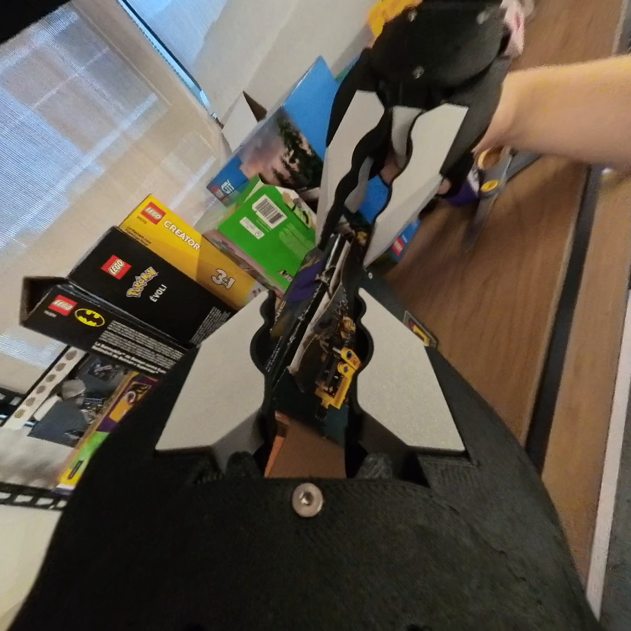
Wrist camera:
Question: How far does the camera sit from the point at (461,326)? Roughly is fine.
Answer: ~25 centimetres.

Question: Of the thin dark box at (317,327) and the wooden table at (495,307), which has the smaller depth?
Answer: The thin dark box.

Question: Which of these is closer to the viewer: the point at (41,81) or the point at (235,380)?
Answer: The point at (235,380).

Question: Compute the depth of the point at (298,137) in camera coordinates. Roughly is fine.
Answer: ~26 centimetres.

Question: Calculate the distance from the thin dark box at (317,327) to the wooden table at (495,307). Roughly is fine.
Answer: ~18 centimetres.

